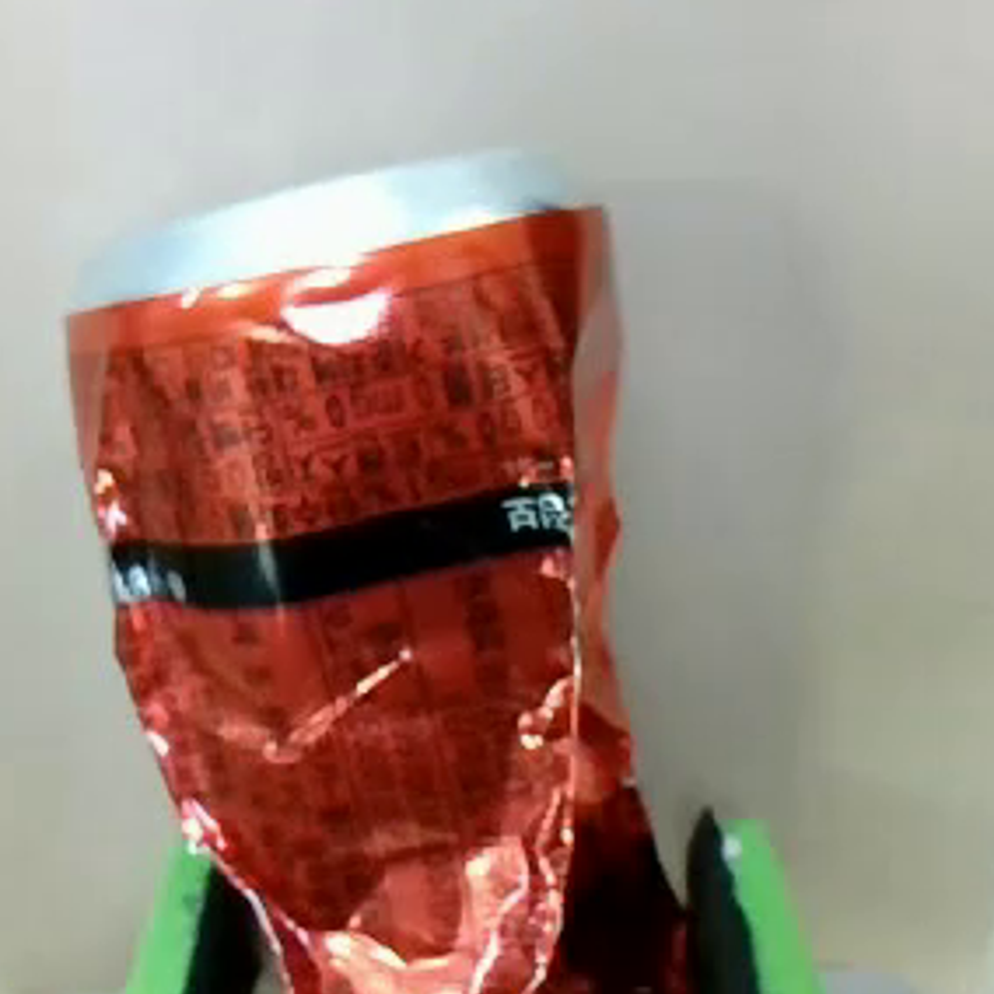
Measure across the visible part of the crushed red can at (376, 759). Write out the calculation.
True size ≈ 4.1 cm
Endpoints: (168, 787), (626, 727)
Size in pixels = √((626 - 168)² + (787 - 727)²) = 462 px
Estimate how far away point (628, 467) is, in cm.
14.8
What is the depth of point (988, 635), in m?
0.156
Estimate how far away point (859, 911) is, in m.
0.162
